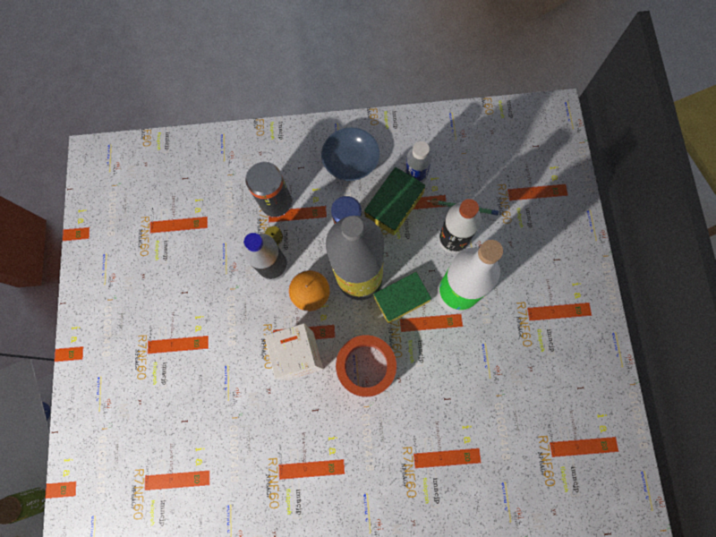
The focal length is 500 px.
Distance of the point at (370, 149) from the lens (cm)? 102.4
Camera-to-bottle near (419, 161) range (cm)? 93.1
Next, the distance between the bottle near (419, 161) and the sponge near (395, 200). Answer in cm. 8.8
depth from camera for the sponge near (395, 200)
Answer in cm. 96.7
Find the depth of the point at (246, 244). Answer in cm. 82.3
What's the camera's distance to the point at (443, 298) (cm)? 90.4
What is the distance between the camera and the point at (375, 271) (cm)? 78.7
